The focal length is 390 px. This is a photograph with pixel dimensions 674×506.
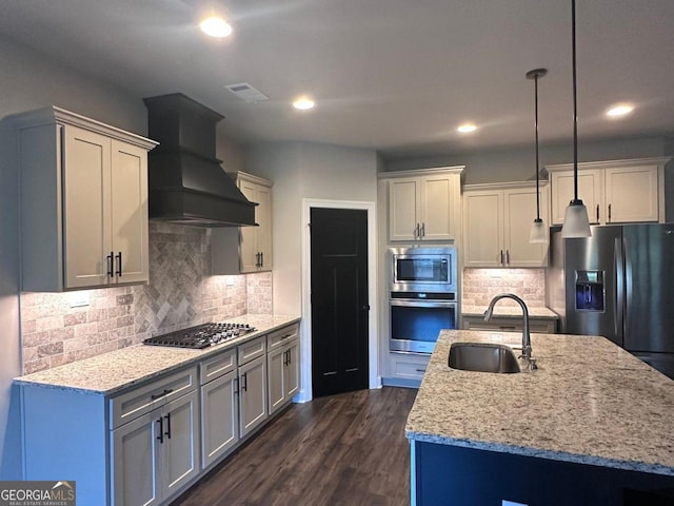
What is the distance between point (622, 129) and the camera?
3846 millimetres

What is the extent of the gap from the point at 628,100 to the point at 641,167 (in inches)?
43.7

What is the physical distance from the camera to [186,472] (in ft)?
8.13

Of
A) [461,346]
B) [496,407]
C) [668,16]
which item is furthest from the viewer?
[461,346]

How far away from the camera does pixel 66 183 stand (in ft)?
6.86

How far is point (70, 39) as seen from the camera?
212 centimetres

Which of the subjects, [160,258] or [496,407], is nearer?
[496,407]

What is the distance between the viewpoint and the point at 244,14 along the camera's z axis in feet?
6.34

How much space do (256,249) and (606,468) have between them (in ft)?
10.5

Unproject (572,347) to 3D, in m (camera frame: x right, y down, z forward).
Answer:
(1.55, 0.62, 2.55)

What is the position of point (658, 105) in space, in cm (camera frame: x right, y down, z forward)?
(270, -123, 324)

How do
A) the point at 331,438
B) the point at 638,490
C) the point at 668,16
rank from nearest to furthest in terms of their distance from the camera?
the point at 638,490
the point at 668,16
the point at 331,438

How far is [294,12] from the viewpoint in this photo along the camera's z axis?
1.93 meters

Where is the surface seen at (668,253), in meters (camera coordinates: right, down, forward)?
(2.98, 0.00, 3.48)

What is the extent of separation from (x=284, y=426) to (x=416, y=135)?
3127 mm

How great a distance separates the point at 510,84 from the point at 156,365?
3.03 m

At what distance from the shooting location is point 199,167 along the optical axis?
304 cm

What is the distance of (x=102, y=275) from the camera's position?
7.48 feet

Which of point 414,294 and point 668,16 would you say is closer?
point 668,16

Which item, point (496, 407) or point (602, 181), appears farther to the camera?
point (602, 181)

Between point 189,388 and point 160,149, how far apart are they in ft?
5.85

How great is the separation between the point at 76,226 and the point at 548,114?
12.1 feet

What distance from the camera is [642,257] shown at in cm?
354
